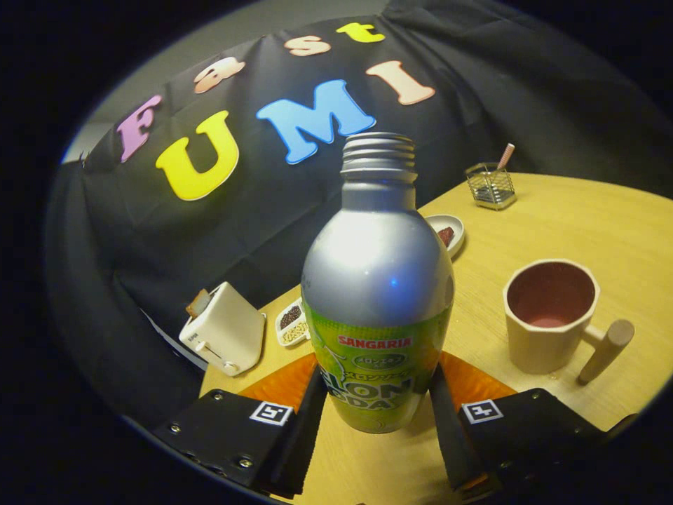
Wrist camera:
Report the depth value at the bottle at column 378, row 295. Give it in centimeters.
7.1 cm
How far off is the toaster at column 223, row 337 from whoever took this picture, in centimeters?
40.0 cm
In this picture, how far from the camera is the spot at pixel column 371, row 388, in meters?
0.086 m
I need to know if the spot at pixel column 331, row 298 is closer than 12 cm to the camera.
yes
